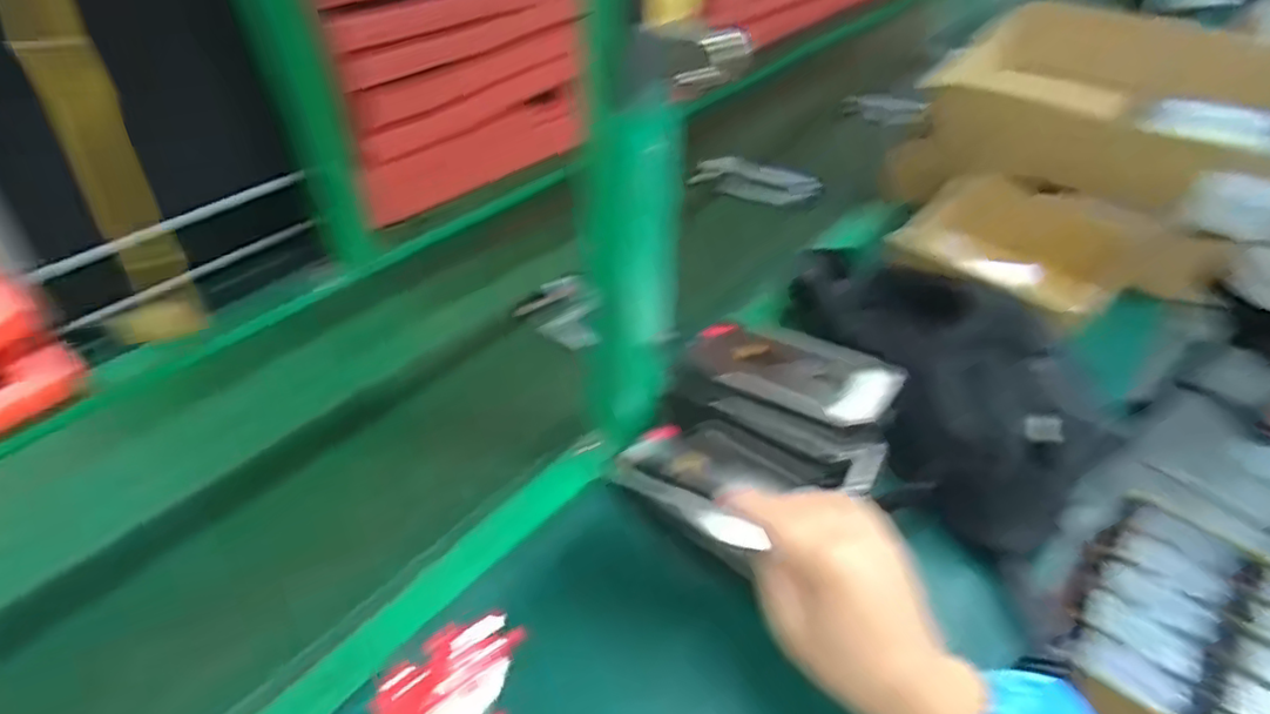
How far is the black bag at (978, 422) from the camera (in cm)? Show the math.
Endpoints: (819, 248), (1028, 555)
Physical size ≈ 30.9 cm
Apparent size = √((1028 − 819)² + (555 − 248)²) = 371 px
Focal length ≈ 720 px
Distance = focal length × physical size ÷ apparent size = 720 × 30.9 ÷ 371 = 60.0 cm
